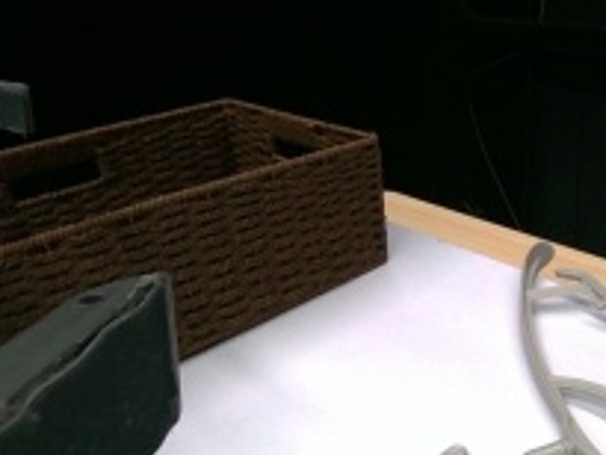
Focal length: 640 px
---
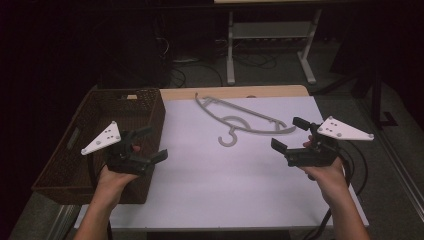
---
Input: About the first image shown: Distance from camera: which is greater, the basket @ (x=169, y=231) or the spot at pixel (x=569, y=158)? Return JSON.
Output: {"value": "spot at pixel (x=569, y=158)"}
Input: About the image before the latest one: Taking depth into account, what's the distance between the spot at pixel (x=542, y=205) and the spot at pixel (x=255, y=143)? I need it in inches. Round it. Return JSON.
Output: {"value_in": 45}
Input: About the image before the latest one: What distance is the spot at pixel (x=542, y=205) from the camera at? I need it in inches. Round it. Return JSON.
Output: {"value_in": 64}
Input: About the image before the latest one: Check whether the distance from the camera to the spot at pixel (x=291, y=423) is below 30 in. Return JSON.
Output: {"value": true}
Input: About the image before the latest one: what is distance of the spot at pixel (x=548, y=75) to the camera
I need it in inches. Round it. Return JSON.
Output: {"value_in": 58}
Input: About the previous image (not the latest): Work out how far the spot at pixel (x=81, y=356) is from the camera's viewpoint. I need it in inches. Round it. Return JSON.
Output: {"value_in": 3}
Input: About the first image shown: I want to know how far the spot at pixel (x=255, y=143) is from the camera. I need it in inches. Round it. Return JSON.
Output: {"value_in": 28}
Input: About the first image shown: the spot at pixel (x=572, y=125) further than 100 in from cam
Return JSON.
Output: {"value": false}
